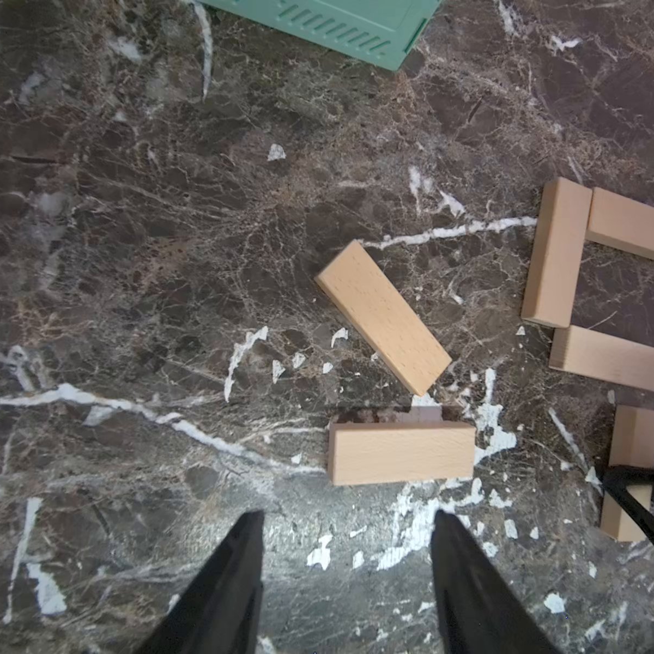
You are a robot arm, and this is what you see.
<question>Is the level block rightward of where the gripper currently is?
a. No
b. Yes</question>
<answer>b</answer>
